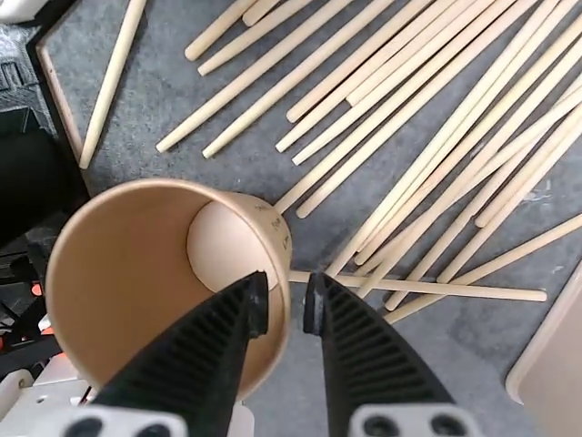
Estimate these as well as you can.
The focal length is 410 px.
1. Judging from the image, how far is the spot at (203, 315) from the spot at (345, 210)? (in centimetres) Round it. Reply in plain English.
I'd say 12 cm.
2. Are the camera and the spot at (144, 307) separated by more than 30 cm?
nope
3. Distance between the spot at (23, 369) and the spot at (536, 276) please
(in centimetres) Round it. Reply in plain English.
Around 28 cm.
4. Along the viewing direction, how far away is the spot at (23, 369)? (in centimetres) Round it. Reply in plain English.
It's roughly 20 cm from the lens.
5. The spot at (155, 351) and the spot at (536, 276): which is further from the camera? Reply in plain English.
the spot at (536, 276)
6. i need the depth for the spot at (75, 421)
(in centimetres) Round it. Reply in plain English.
It's roughly 7 cm from the lens.
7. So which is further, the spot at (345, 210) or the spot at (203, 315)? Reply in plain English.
The spot at (345, 210) is deeper.
